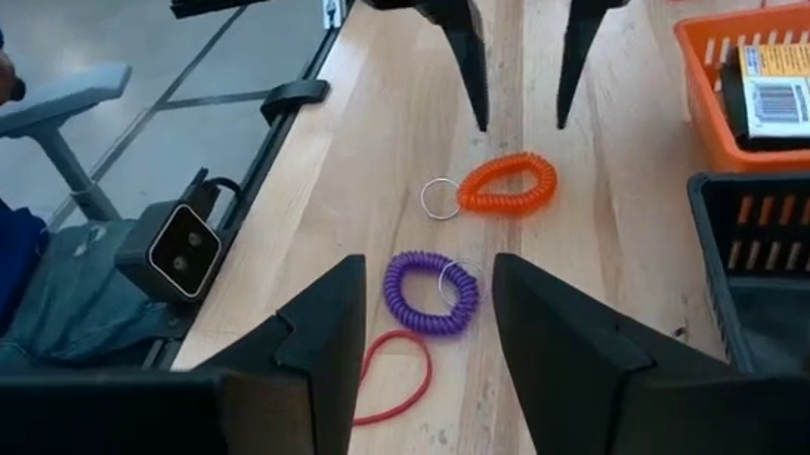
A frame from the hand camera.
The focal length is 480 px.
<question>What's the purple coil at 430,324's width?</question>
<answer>49 millimetres</answer>
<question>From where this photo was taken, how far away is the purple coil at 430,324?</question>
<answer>232 millimetres</answer>
